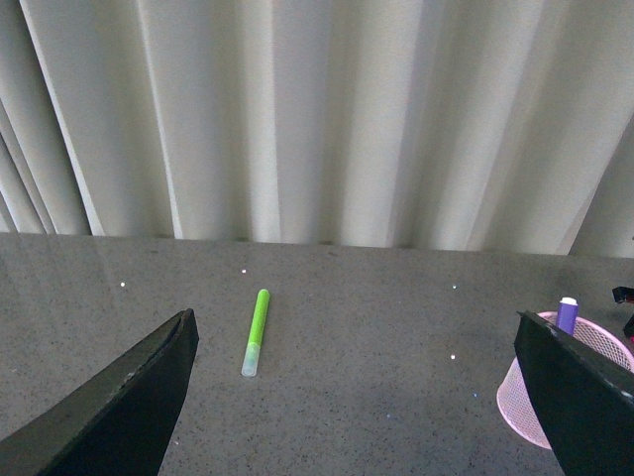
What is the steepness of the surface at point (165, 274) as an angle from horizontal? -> 0°
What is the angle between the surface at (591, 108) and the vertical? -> 2°
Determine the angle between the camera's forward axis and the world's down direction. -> 59°
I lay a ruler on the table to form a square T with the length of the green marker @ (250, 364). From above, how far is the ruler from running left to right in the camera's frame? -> 0°
